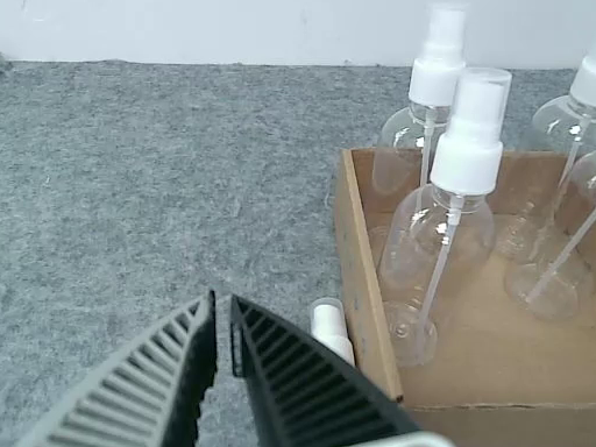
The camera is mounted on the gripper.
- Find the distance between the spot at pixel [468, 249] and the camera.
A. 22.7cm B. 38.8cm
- A
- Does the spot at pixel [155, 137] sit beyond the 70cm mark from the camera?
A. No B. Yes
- A
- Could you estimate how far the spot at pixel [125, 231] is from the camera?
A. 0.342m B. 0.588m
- A
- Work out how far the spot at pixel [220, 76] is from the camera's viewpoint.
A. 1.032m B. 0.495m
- B
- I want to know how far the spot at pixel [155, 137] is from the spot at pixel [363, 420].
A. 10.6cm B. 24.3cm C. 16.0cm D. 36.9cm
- D
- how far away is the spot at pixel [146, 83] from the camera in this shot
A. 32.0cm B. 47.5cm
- B
